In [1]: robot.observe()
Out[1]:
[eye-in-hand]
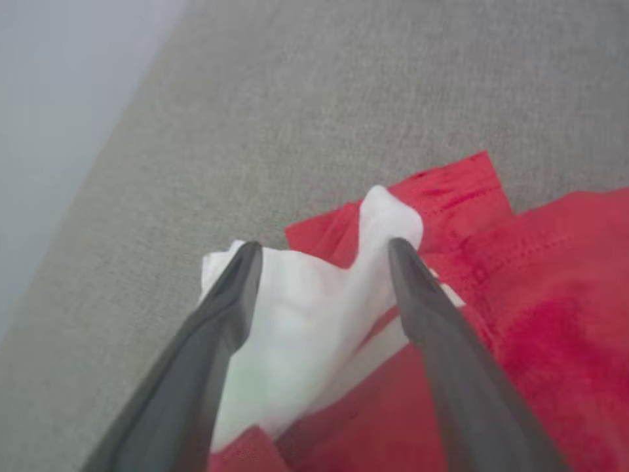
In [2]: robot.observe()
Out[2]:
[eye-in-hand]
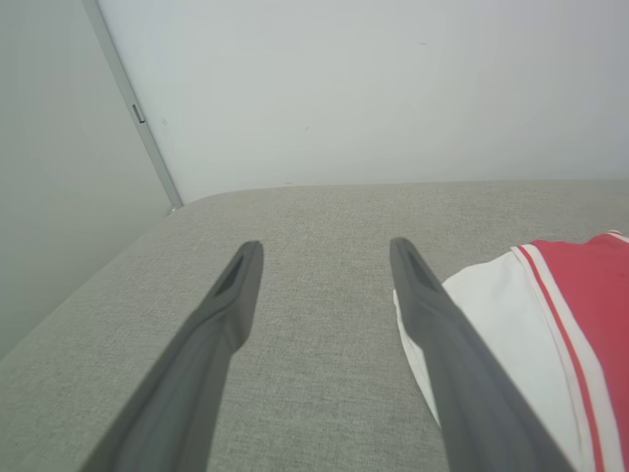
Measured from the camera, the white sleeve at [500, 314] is twenty-one centimetres away.
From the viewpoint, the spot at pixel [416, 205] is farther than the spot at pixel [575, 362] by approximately nineteen centimetres.
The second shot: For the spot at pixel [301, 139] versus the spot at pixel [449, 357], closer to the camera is the spot at pixel [449, 357].
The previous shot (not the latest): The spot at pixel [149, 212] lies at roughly twenty-one centimetres from the camera.
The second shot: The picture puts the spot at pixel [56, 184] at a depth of fifty-two centimetres.
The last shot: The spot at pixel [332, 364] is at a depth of twenty-one centimetres.
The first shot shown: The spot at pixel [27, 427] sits nineteen centimetres from the camera.
